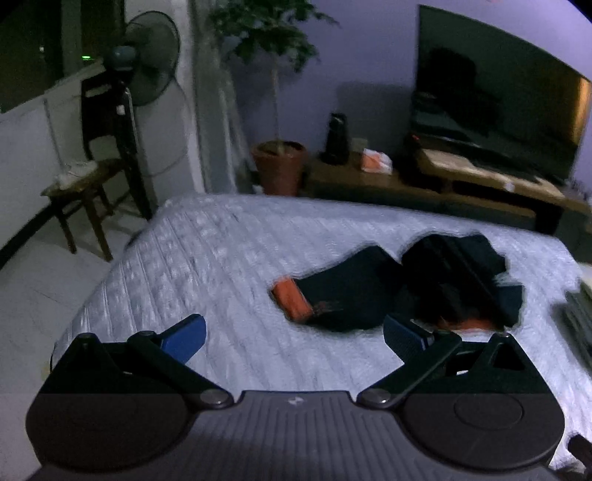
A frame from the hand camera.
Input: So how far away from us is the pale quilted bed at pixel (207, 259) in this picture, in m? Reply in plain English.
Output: The camera is 0.576 meters from the pale quilted bed at pixel (207, 259).
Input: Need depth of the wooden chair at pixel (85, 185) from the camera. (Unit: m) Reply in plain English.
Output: About 0.985 meters.
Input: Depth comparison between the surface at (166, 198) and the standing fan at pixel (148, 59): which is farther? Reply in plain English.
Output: The surface at (166, 198) is deeper.
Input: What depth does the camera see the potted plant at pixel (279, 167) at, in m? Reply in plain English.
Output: Close to 1.144 meters.
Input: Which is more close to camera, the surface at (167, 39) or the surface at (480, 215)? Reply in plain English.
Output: The nearer one is the surface at (167, 39).
